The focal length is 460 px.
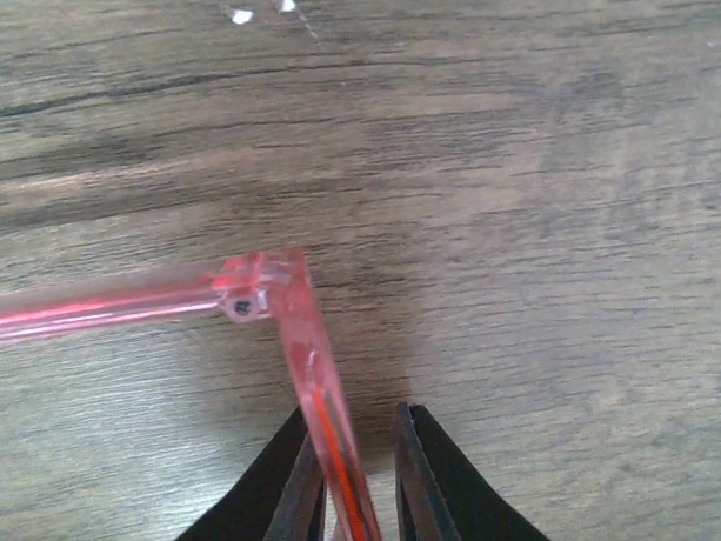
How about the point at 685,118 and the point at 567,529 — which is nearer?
the point at 685,118

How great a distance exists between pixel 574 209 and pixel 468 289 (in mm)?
27

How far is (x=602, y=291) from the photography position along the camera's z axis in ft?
0.32

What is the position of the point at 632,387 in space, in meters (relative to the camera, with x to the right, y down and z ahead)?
(0.061, 0.026, 0.103)

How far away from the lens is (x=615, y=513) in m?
0.11

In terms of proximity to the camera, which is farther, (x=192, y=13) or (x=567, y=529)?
(x=567, y=529)

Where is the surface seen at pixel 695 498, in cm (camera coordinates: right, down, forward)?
(8.2, 5.5, 11.2)

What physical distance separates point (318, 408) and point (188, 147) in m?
0.05

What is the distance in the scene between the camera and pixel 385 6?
0.08 meters

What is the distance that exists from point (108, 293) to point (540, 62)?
9.2 centimetres

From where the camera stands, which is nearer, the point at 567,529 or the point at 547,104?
the point at 547,104

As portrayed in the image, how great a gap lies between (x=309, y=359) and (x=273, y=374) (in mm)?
11

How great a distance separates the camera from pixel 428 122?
0.09 meters

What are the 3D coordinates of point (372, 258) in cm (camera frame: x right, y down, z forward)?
(0.2, -0.2, 9.0)

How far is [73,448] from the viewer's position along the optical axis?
0.09 meters

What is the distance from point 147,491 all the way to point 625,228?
0.11 meters

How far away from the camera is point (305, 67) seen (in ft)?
0.27

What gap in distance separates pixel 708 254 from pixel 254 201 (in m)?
0.10

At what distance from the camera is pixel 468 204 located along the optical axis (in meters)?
0.09

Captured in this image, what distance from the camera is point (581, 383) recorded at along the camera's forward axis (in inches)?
4.01

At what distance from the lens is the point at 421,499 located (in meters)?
0.07
